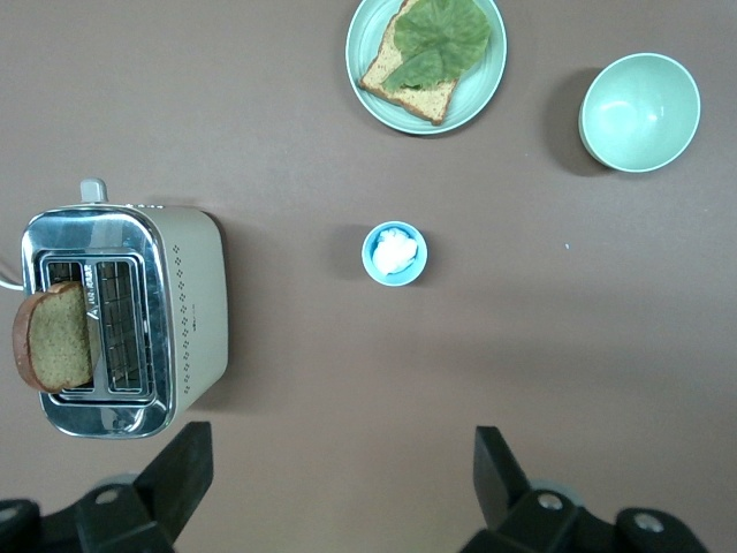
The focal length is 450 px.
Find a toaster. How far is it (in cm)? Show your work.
Location: (146, 264)
Endpoints: (118, 205), (137, 437)
Apparent span = √((137 - 118)² + (437 - 205)²) = 233 px
Real span ≈ 24.9 cm
Depth = focal length × real span / apparent span = 450 × 24.9 / 233 = 48.1 cm
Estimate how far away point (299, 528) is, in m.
0.679
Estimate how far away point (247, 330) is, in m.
0.638
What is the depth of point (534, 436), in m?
0.639
